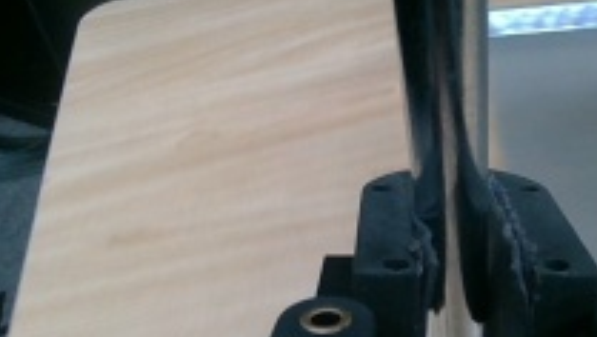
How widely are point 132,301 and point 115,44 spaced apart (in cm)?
21.3

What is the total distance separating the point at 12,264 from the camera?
3.909 feet

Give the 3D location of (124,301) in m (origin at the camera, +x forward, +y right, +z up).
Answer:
(0.256, -0.068, -0.053)

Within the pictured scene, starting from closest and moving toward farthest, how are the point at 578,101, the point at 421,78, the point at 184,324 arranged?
the point at 421,78 → the point at 184,324 → the point at 578,101

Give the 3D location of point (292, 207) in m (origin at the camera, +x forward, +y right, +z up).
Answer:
(0.274, -0.002, -0.017)

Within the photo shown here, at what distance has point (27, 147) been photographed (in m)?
1.389

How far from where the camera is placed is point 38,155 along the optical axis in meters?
1.412

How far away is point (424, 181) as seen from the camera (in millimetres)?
88

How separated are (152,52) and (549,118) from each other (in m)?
0.242

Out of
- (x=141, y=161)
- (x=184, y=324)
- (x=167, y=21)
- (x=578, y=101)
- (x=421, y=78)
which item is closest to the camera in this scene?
(x=421, y=78)

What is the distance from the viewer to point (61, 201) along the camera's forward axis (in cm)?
31.0

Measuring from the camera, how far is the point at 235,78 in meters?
0.359

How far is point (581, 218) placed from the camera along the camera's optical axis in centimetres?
23.4

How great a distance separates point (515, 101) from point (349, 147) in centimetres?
8.5

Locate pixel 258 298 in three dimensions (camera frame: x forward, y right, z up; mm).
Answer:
(242, -15, -50)

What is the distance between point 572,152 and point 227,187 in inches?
6.19

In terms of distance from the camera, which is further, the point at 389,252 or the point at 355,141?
the point at 355,141

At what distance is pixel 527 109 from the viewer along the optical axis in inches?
11.35

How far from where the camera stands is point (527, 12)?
0.339 meters

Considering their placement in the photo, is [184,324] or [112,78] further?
[112,78]

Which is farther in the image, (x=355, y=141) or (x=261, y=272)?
(x=355, y=141)

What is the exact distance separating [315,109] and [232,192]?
0.214 feet

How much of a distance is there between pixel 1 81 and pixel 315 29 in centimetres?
116.0
